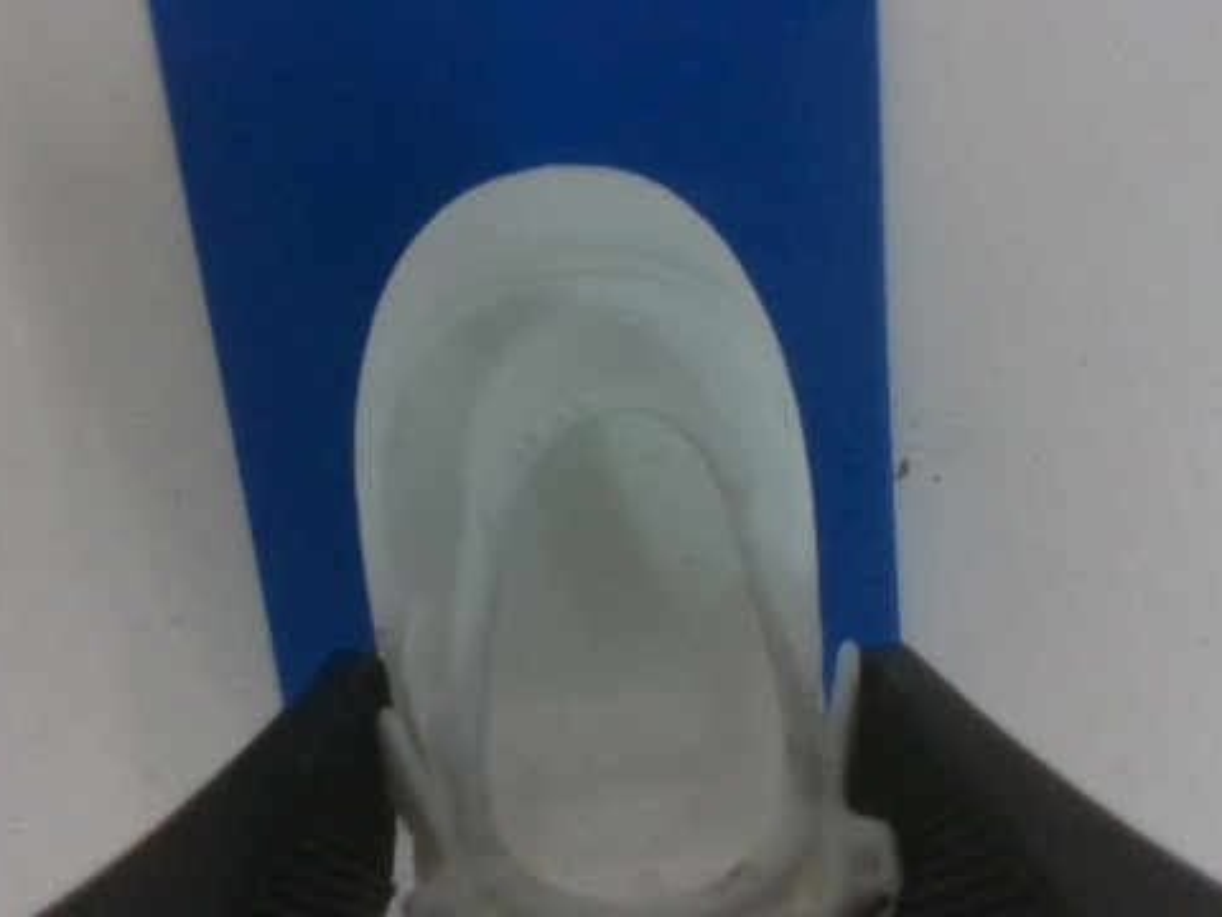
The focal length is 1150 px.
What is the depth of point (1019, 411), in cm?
17.1
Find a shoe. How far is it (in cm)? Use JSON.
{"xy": [614, 747], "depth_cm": 15.4}
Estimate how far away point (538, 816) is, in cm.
15.3
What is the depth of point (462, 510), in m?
0.16
